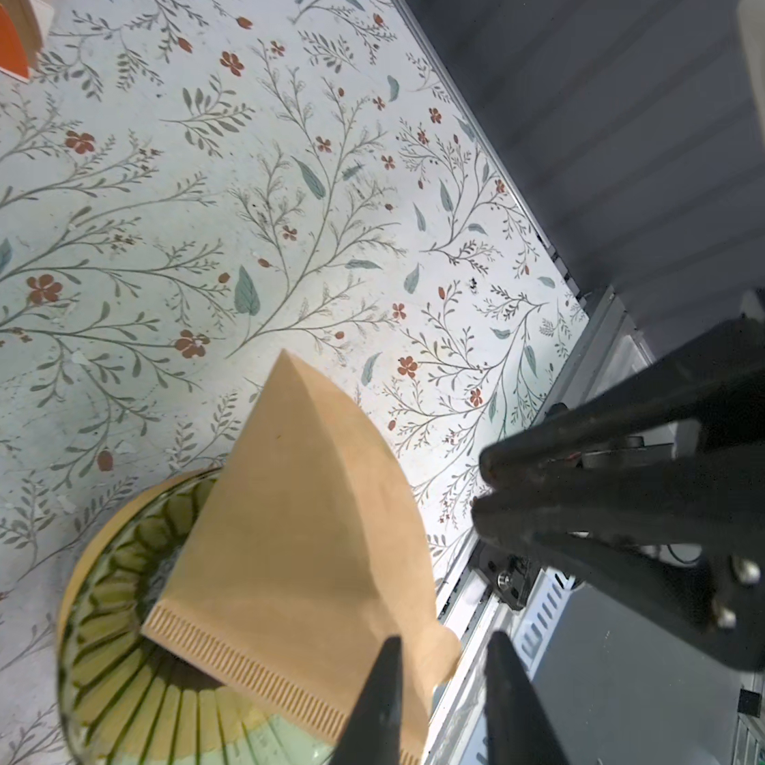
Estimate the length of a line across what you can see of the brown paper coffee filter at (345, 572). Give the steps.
Real size ~ 8.8 cm
Edges: (276, 711), (399, 466)
Apparent size = sqrt((399 - 276)**2 + (711 - 466)**2) = 274 px
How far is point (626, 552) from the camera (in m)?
0.128
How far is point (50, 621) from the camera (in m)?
0.231
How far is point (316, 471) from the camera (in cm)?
12.6
